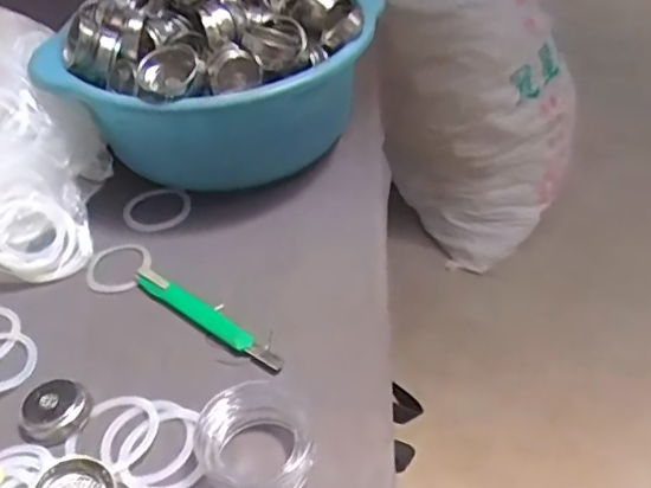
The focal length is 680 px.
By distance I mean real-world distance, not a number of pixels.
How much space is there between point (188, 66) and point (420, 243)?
1.061 meters

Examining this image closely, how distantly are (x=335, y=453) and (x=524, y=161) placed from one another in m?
1.184

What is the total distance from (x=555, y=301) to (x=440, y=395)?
35.9 cm

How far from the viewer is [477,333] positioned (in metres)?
1.350

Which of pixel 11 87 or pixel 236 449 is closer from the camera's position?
pixel 236 449

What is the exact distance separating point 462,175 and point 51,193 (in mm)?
1039

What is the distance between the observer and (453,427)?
1192mm

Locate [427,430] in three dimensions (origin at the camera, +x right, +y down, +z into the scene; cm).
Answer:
(17.8, 32.5, 118.2)

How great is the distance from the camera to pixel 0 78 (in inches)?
22.10

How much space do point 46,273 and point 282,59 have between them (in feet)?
0.820

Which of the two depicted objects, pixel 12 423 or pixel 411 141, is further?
pixel 411 141

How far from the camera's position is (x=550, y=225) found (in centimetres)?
155.9

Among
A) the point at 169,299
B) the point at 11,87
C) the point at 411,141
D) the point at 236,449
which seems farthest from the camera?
the point at 411,141

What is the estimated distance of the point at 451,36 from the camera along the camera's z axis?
121.5cm

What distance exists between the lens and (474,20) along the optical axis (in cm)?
121.2

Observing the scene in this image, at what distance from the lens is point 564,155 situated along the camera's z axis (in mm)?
1531

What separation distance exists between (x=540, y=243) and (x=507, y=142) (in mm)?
276

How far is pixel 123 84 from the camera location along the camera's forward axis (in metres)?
0.553

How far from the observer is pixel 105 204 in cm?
60.2

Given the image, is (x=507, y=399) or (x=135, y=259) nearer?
(x=135, y=259)

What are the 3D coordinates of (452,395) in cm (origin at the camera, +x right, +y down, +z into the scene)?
(23.2, 27.5, 123.7)

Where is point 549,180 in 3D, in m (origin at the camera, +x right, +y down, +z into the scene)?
(0.503, -0.142, 1.523)

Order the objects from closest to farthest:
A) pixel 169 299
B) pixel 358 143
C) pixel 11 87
1. pixel 169 299
2. pixel 11 87
3. pixel 358 143
